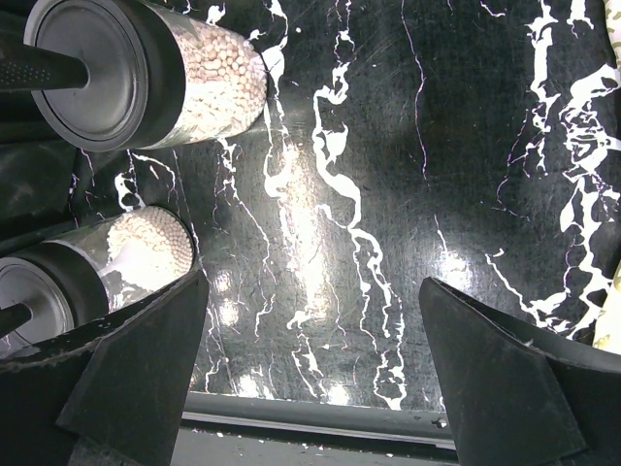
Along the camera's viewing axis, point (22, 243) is 0.281 m out.
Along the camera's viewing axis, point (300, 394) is 0.308 m out.
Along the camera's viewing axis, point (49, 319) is 0.201 m out.
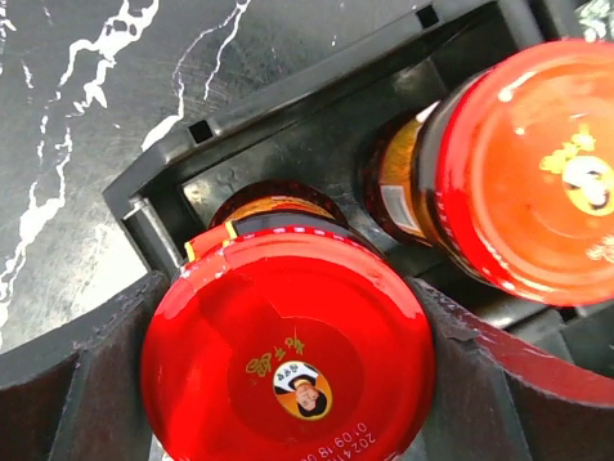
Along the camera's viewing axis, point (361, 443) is 0.111 m out.
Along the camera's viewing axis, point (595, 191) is 0.117 m out.
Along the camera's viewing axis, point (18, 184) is 0.247 m out.
